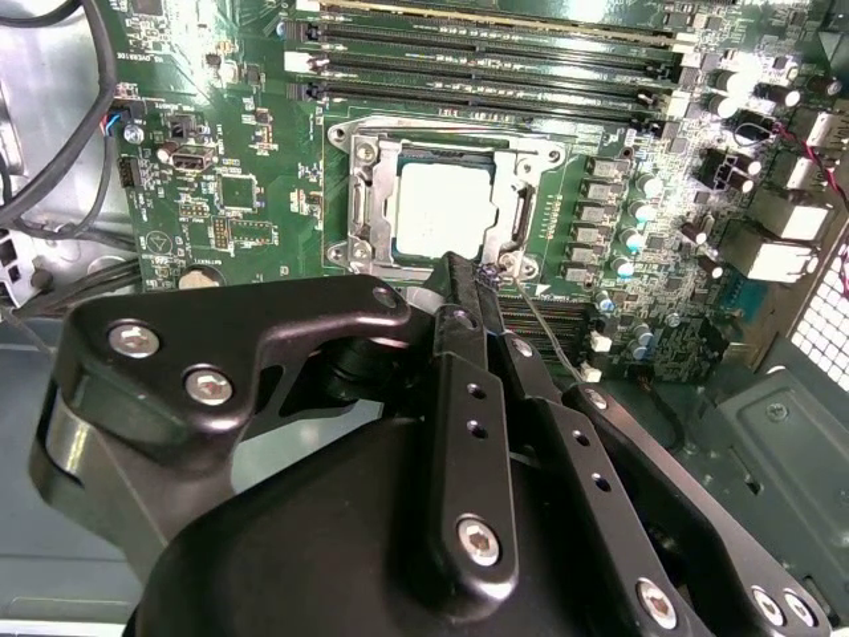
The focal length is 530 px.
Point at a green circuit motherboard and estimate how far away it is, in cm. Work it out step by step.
Location: (308, 138)
Endpoints: (126, 190), (771, 190)
Size in pixels = 771 - 126 = 645 px
Actual size ≈ 29.1 cm
Depth = focal length * actual size / size in pixels = 530 * 29.1 / 645 = 23.9 cm
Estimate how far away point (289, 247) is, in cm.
25.1
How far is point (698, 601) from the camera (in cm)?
8.2
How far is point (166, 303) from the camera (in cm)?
8.1
